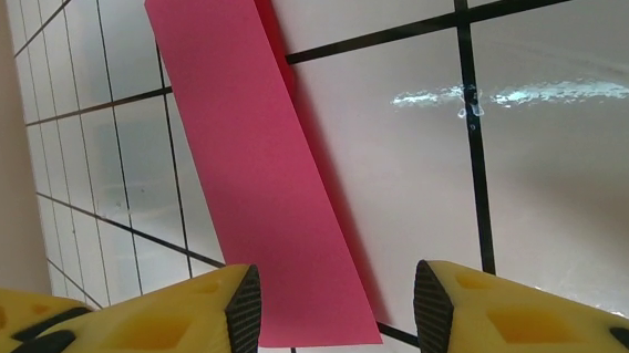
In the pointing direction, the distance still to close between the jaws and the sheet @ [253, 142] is 103 millimetres.
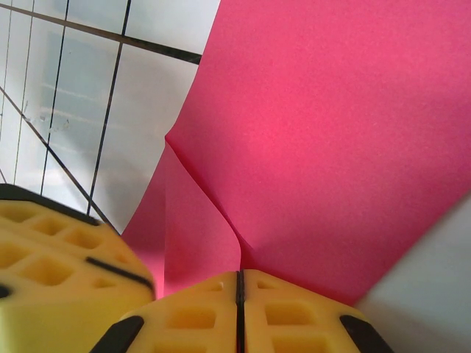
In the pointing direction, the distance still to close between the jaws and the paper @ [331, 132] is 8 millimetres.
